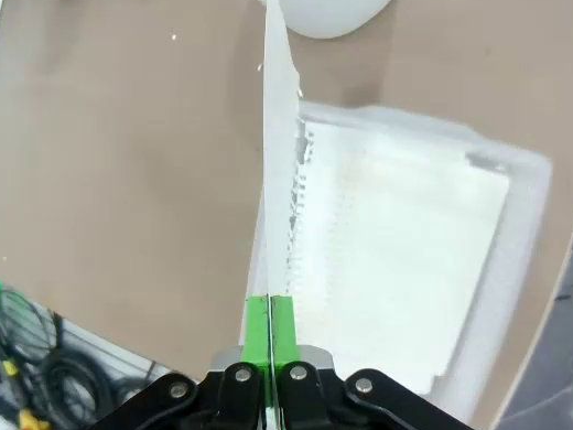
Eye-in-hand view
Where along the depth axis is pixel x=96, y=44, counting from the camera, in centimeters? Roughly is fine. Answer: 42 cm
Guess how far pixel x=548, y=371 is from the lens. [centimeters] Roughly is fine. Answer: 114 cm
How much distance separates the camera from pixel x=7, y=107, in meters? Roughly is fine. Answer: 0.47 m
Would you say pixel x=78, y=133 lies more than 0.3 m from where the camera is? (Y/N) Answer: Y
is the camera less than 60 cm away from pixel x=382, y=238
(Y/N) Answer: Y
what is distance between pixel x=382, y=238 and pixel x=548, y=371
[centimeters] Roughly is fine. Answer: 127 cm
